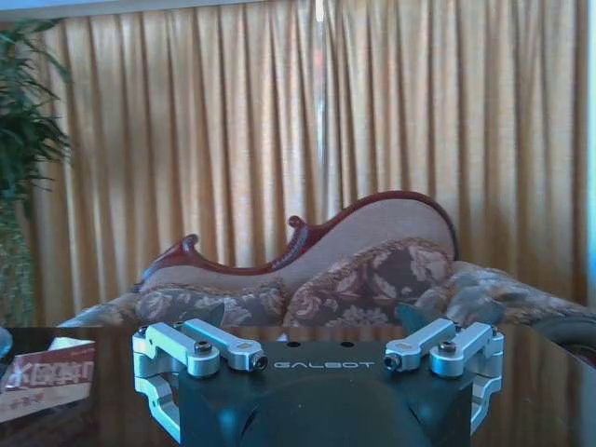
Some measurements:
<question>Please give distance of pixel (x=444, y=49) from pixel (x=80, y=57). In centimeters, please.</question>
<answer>241 centimeters</answer>
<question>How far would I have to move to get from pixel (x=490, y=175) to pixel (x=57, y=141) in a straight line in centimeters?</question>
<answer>260 centimeters</answer>
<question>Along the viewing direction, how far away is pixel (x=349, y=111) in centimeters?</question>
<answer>236 centimeters</answer>
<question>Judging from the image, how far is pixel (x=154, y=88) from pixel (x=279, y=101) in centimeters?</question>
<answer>86 centimeters</answer>
